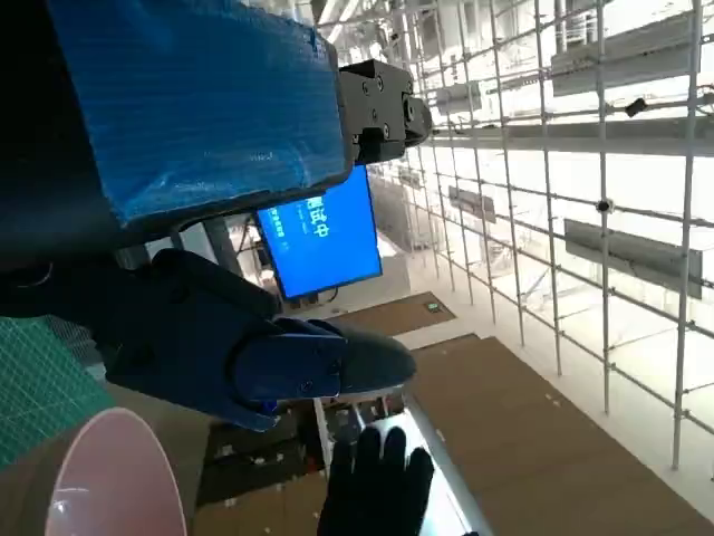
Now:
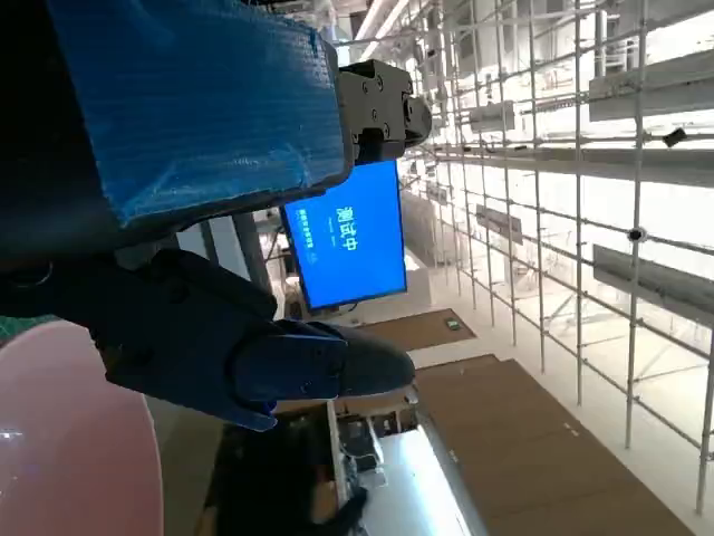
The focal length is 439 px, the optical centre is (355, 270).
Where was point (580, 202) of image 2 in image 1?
[549, 178]
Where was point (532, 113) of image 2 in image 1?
[498, 92]
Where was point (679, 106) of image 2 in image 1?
[639, 77]
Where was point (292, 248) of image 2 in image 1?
[263, 238]
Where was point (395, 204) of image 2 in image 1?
[365, 190]
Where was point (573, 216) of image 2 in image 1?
[544, 191]
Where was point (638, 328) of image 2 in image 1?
[611, 297]
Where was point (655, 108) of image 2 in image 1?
[615, 81]
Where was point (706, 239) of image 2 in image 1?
[671, 206]
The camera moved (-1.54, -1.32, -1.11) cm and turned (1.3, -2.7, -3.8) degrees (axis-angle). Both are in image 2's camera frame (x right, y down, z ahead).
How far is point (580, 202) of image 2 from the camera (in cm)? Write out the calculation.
In image 1: (549, 178)
Lens distortion: small
With the camera's turn undone = (549, 178) rotated by (-1.3, 2.7, 3.8) degrees = (579, 200)
Shift in y = 200 - 202 = -2 px, too small to triangulate
Depth by eye ≈ 328.7 cm
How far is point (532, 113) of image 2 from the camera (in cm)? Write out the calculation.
In image 1: (498, 92)
Lens distortion: small
With the camera's turn undone = (498, 92) rotated by (-1.3, 2.7, 3.8) degrees = (531, 111)
Shift in y = 111 - 113 = -2 px, too small to triangulate
Depth by eye ≈ 360.6 cm
